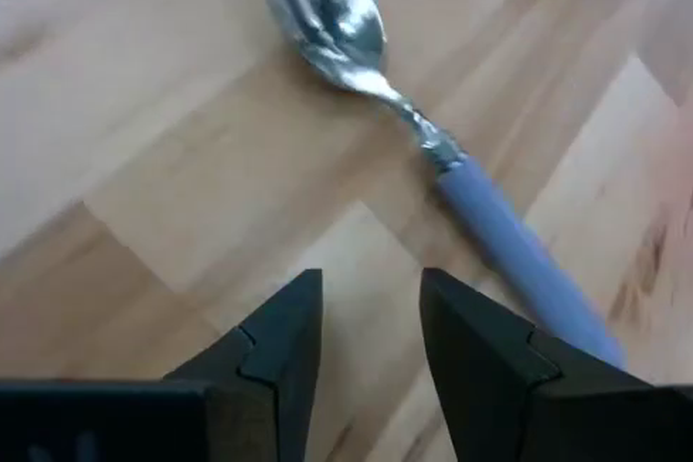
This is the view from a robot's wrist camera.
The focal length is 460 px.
1. Would the handle get closer to the centre if the camera's view shifted right?
Yes.
2. Which edge of the photo, left or right, is the handle farther from?
Left.
